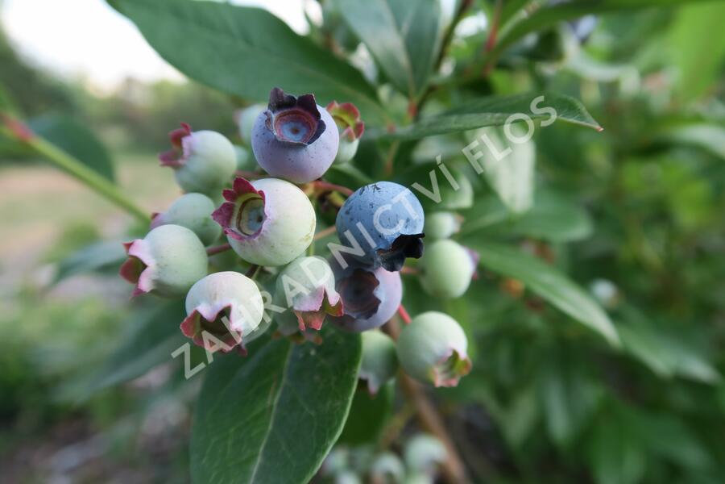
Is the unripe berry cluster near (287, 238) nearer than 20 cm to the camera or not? Yes.
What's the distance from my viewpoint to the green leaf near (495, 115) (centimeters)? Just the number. 10.7
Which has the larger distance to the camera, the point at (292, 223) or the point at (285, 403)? point at (285, 403)
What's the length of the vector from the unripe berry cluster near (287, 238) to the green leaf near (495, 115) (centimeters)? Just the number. 3.7
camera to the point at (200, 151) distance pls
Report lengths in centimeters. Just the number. 12.1
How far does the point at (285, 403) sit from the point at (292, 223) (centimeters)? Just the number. 3.8
